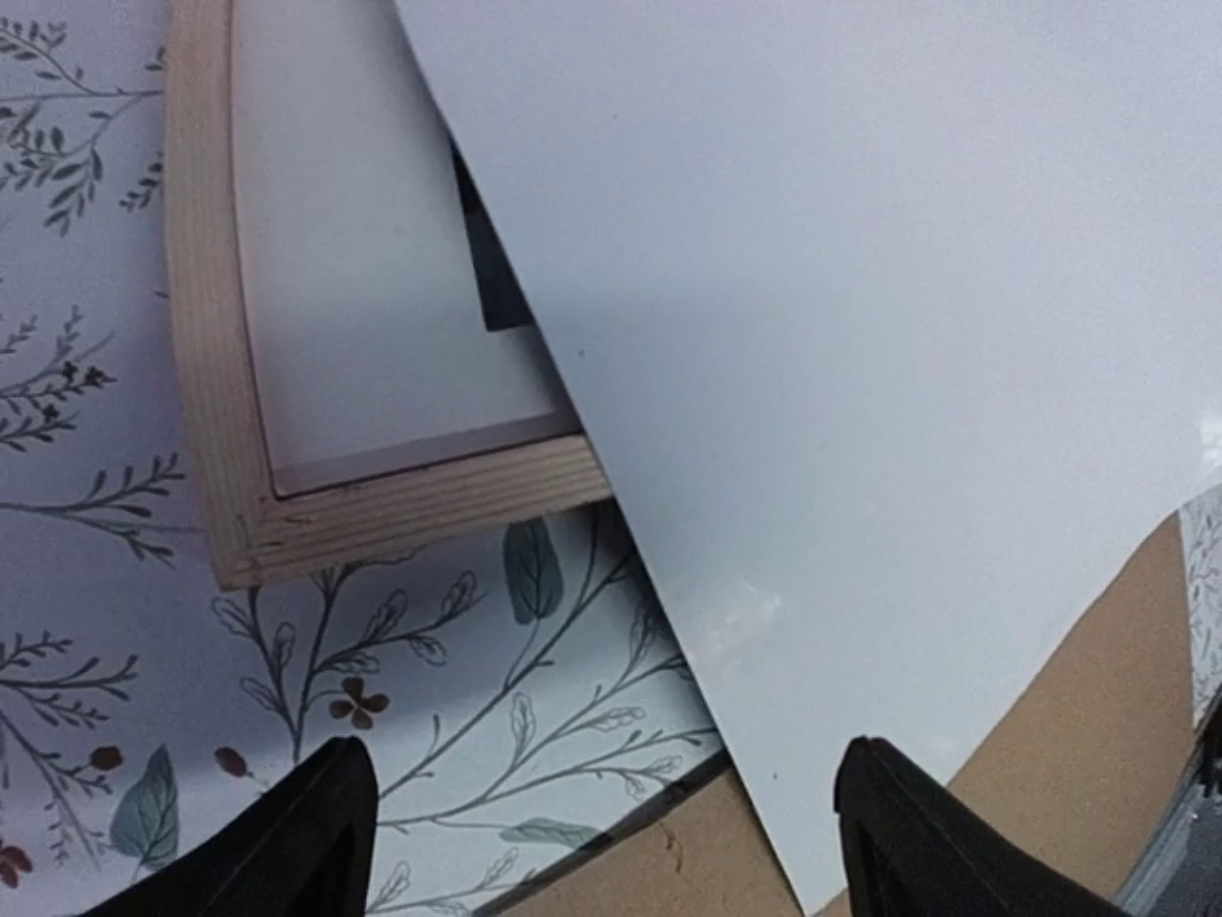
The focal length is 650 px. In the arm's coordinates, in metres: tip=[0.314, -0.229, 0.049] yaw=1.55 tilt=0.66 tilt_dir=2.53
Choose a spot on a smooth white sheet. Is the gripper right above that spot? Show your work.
Smooth white sheet: at (867, 266)
Where the gripper would land: (518, 694)
Offset right in the picture ≈ 0.076 m
Offset up in the picture ≈ 0.100 m
Picture right, in the arm's axes = (cos(yaw), sin(yaw)) = (cos(1.55), sin(1.55)) = (0.021, 1.000)
Picture up, in the arm's axes = (-sin(yaw), cos(yaw)) = (-1.000, 0.021)
Move = offset right · picture right + offset up · picture up = 0.076 · (0.021, 1.000) + 0.100 · (-1.000, 0.021) = (-0.098, 0.078) m
New position = tip + move = (0.314, -0.229) + (-0.098, 0.078) = (0.216, -0.151) m
Distance to move = √((-0.098)² + 0.078²) = 0.125 m
Lined up (within 0.02 m)? 0.125 ≥ 0.02, so no
